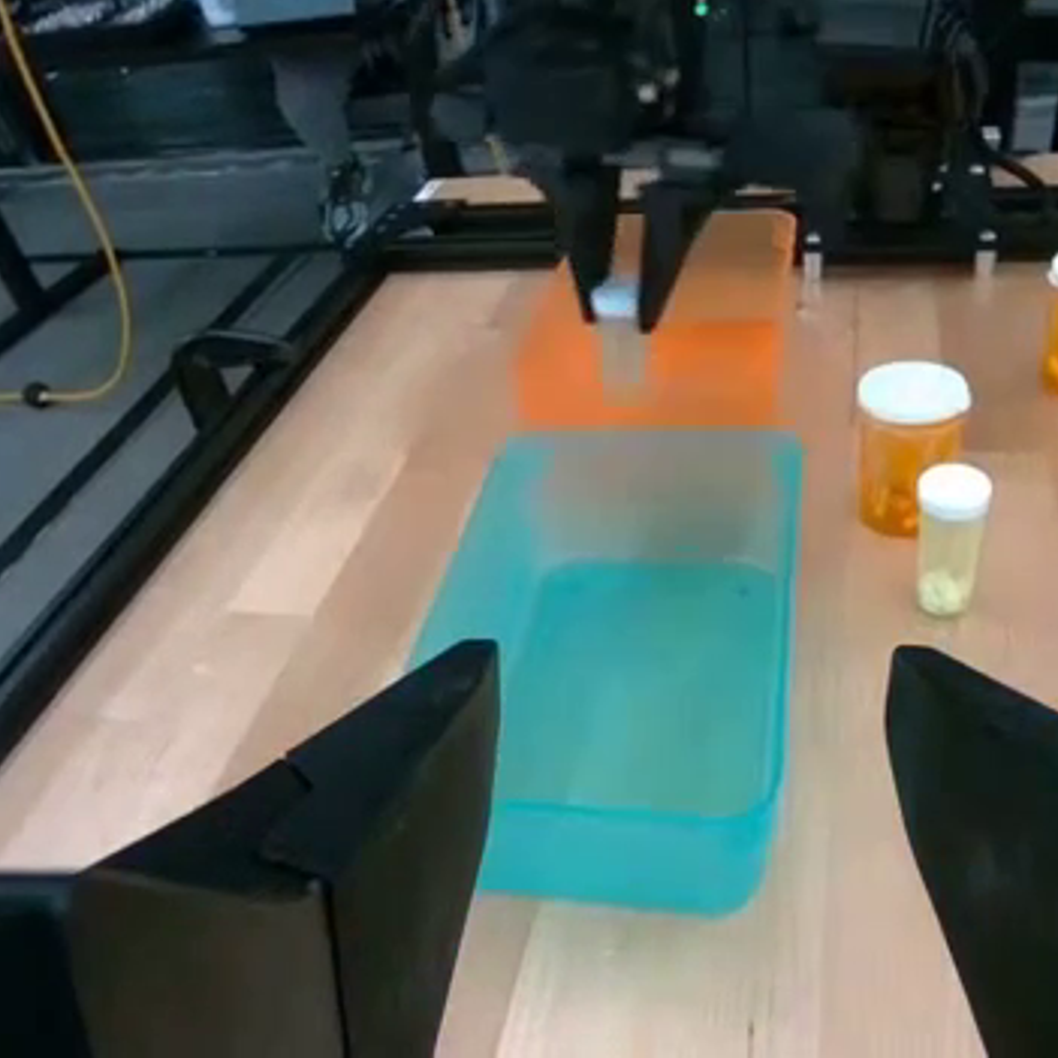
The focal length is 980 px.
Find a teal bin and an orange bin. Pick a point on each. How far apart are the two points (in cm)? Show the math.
Teal bin: at (625, 556), depth ≈ 44.9 cm
Orange bin: at (706, 363), depth ≈ 46.6 cm
Gap in the image plane ≈ 9.9 cm
Depth gap = 46.6 - 44.9 = 1.7 cm
Distance = √(gap in the image plane² + depth gap²) = √(9.9² + 1.7²) = 10.0 cm
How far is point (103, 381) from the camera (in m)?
2.447
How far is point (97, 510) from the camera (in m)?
2.019
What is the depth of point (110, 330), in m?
2.674
